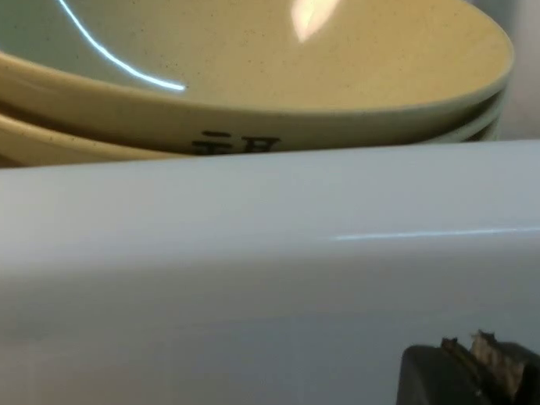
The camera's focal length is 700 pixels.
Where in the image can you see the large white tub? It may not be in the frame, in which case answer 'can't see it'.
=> column 161, row 241
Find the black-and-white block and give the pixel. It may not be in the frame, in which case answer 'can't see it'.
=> can't see it
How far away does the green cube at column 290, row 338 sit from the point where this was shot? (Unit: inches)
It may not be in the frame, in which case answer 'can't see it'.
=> can't see it
